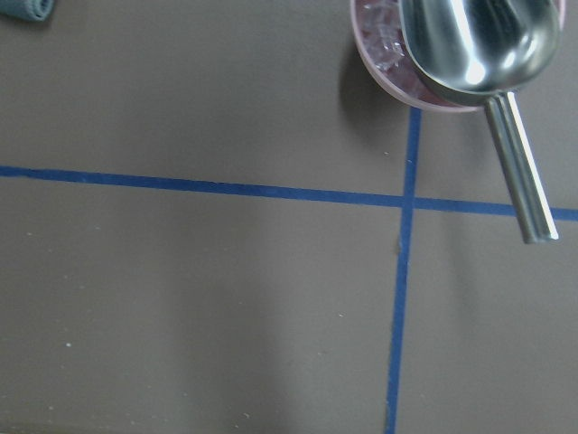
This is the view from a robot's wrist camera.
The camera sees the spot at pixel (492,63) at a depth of 10.4 inches.
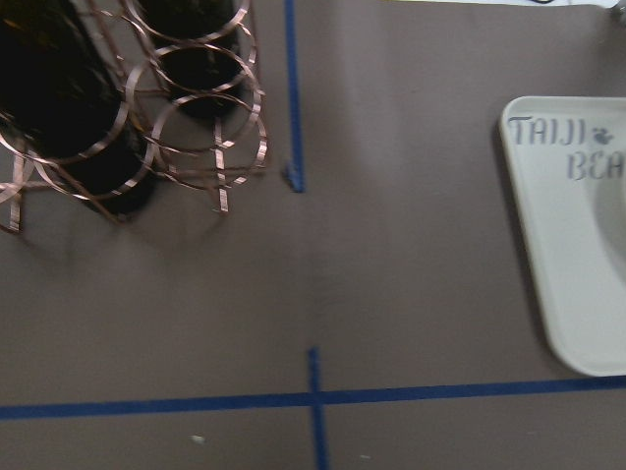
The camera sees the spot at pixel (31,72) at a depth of 9.9 inches.
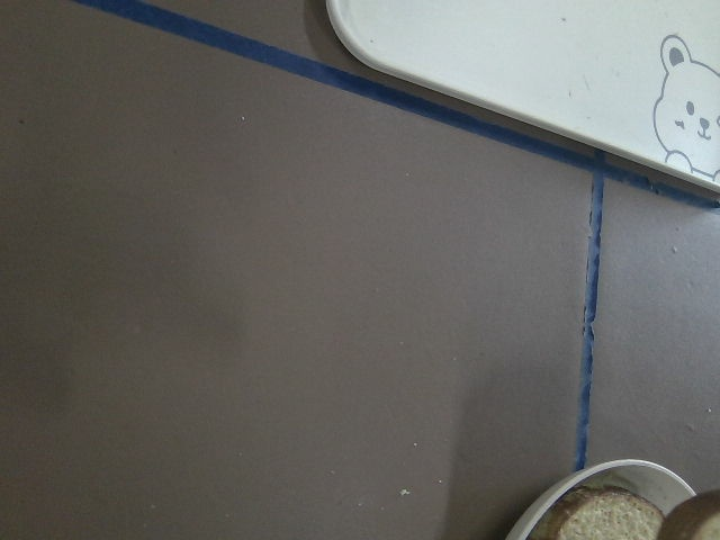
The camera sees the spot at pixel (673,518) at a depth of 8.6 inches.
